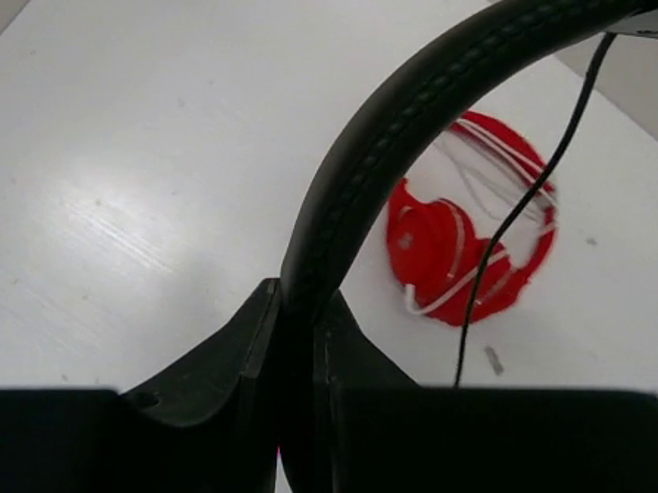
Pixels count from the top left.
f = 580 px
the spot at (112, 111) range from camera: 0.504 m
viewer distance to the spot at (633, 68): 0.573 m
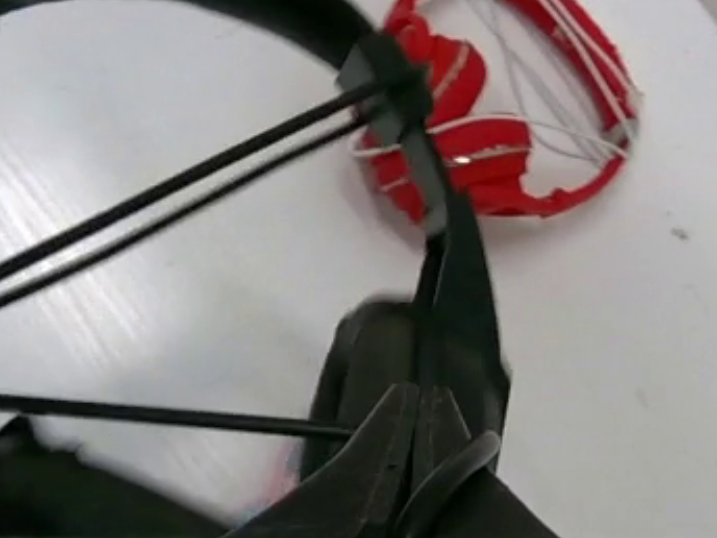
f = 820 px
the spot at (486, 480) range from camera: 0.094 m
viewer distance to the spot at (90, 338): 0.450 m
